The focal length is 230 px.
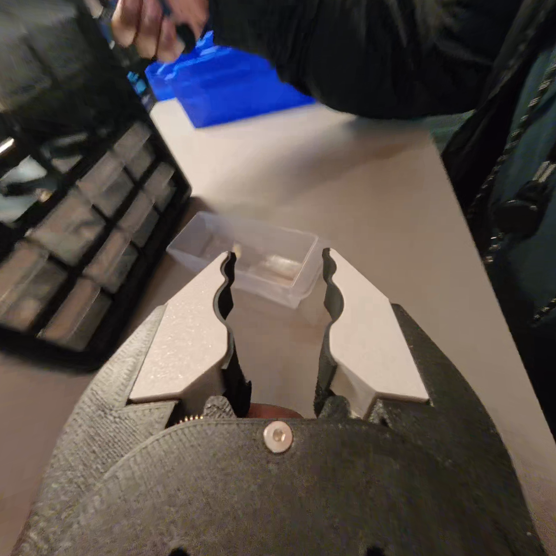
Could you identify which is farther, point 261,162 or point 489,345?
point 261,162

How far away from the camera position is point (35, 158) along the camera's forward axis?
0.179 meters

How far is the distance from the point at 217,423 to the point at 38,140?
0.254 meters

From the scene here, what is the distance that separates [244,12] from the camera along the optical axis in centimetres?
25.7

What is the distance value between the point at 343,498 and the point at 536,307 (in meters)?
0.296

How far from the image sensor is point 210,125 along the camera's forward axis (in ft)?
1.609

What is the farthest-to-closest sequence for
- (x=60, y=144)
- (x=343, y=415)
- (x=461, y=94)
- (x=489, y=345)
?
1. (x=461, y=94)
2. (x=60, y=144)
3. (x=489, y=345)
4. (x=343, y=415)

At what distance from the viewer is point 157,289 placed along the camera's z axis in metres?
0.262

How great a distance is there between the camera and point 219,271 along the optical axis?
0.112 metres

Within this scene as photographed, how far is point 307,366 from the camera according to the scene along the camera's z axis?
0.590ft

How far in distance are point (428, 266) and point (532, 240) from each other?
116mm

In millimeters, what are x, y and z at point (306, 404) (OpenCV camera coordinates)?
(20, 89, 166)

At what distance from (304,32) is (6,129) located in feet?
0.988

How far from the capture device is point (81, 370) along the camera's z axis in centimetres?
19.7

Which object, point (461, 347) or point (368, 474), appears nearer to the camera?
point (368, 474)

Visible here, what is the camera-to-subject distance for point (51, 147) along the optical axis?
0.189m

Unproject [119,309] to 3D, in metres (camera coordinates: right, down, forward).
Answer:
(-0.157, 0.031, 0.232)

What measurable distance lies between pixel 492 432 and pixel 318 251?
0.176 metres

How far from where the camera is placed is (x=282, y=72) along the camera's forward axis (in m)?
0.302

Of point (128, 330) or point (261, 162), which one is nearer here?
point (128, 330)

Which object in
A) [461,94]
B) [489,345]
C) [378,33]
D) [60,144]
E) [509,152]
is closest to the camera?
[489,345]

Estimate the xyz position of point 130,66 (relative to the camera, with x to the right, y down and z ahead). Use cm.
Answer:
(-97.0, -139.1, 154.7)

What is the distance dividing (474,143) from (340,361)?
0.373 metres
